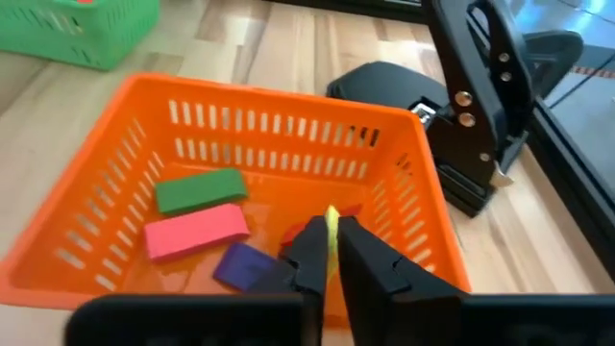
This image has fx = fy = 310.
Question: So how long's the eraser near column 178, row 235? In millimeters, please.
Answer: My estimate is 50 millimeters.

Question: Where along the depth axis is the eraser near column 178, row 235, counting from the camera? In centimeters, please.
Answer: 15.9 centimeters.

